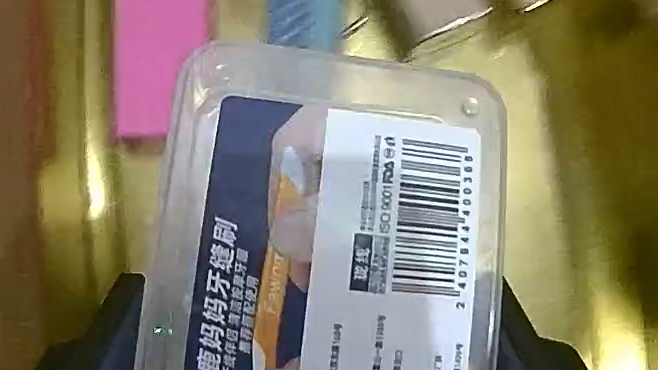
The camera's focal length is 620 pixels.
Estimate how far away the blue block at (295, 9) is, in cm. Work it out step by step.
True span ~ 2.3 cm
Edges: (266, 5), (342, 16)
Apparent span = sqrt((342 - 266)**2 + (16 - 5)**2) = 77 px
Distance from the camera = focal length * true span / apparent span = 620 * 2.3 / 77 = 18.5 cm
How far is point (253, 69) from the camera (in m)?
0.110
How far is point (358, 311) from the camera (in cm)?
9.6
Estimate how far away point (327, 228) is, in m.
0.101
